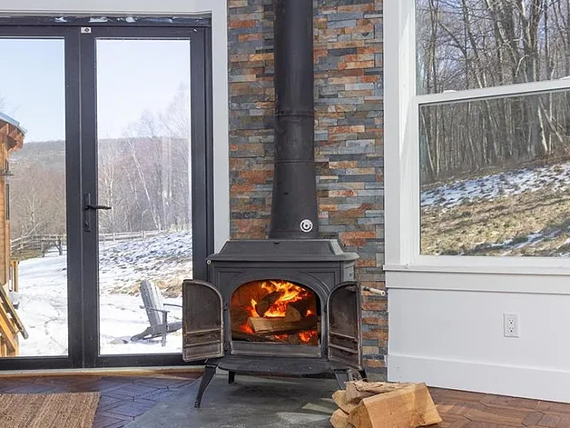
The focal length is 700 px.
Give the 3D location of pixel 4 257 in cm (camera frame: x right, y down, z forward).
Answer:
(-160, 25, 398)

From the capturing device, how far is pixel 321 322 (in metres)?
3.20

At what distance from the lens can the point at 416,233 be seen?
373 cm

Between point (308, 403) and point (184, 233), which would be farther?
point (184, 233)

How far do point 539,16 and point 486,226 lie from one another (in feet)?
3.46

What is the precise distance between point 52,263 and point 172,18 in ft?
5.10

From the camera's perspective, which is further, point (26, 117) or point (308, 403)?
point (26, 117)

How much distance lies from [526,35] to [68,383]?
2.93 m

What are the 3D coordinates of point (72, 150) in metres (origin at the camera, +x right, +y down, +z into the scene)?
(-1.21, -0.36, 3.99)

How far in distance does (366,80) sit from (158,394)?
1.93m

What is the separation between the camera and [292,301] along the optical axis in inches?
133

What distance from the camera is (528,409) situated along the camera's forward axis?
3.12 m

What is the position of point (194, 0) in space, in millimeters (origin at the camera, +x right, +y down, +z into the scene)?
(-505, -1192, 3952)

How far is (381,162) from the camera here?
3701mm

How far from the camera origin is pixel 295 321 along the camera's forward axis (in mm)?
3341

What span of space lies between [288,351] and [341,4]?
184 centimetres

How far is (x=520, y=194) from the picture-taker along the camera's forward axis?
3.51m

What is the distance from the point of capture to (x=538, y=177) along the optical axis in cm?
346

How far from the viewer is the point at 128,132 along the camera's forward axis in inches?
159

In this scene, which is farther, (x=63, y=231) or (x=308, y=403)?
(x=63, y=231)

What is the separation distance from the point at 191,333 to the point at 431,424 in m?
1.15
